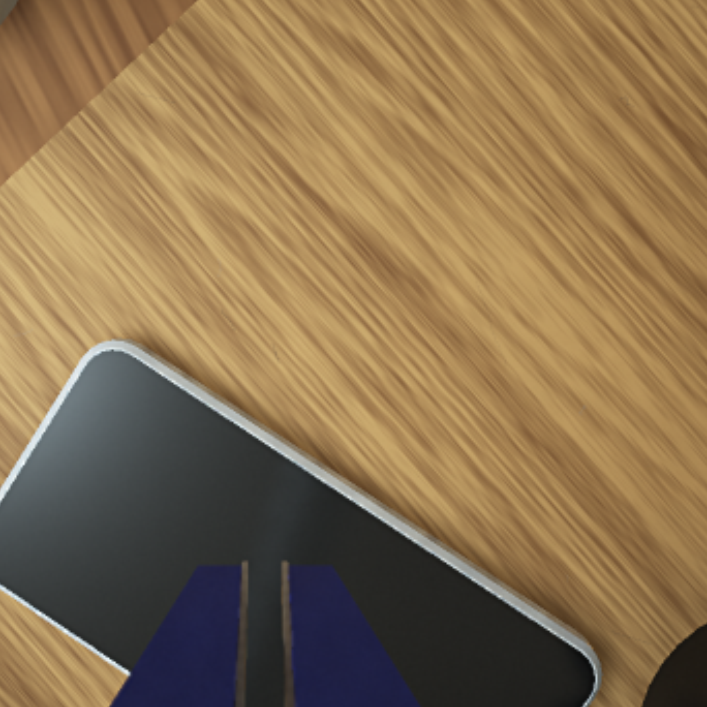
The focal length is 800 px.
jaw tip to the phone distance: 9 cm
